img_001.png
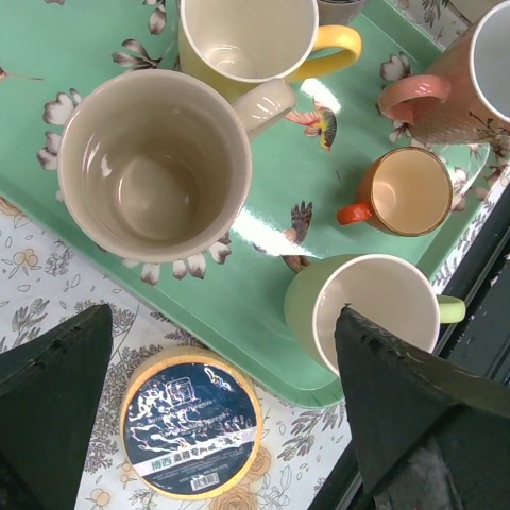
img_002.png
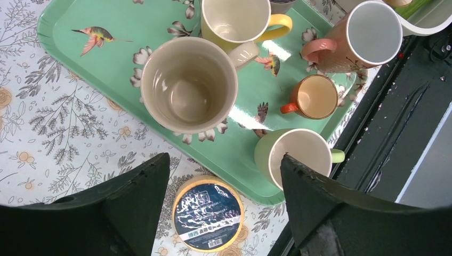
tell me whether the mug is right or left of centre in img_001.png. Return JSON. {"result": "left"}
